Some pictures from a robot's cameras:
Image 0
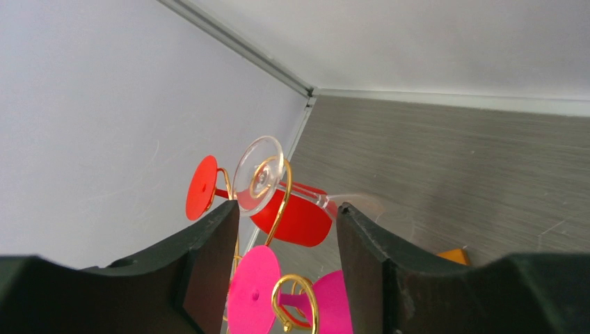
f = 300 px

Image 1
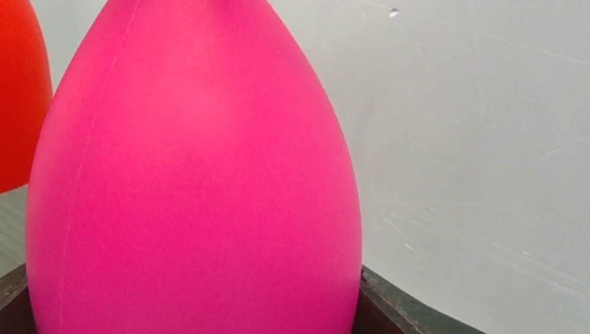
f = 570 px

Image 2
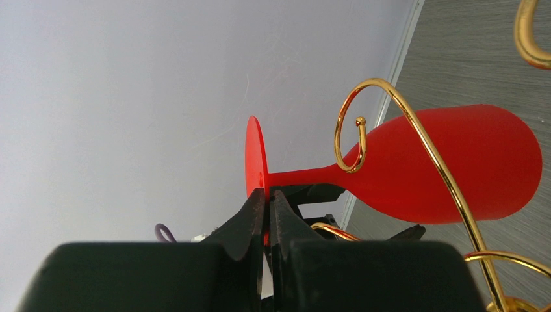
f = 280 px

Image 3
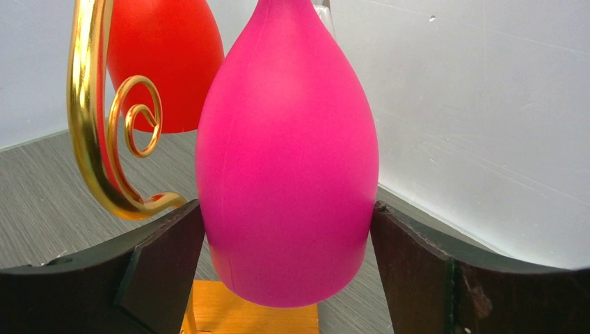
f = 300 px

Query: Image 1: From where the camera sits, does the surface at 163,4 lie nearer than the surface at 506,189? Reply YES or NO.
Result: YES
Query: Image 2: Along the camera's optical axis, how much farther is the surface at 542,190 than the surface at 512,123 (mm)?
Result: 171mm
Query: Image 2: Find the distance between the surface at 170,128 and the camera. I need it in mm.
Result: 590mm
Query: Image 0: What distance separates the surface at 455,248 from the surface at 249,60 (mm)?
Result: 603mm
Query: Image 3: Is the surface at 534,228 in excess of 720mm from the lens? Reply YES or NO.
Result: NO
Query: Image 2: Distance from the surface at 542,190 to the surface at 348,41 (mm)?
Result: 439mm
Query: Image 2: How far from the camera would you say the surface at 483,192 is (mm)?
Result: 167mm
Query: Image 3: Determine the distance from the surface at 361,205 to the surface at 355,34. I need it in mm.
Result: 366mm
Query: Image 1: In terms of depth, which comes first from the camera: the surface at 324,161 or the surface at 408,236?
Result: the surface at 324,161
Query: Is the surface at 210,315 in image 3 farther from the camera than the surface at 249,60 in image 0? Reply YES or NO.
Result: NO
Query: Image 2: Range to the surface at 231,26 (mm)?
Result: 545mm
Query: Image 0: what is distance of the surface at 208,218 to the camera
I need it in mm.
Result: 116mm
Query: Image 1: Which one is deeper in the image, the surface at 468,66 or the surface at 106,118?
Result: the surface at 468,66
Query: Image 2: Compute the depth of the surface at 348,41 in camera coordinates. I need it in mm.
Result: 619mm
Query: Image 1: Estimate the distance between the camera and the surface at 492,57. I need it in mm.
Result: 407mm
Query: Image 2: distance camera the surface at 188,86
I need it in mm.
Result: 567mm
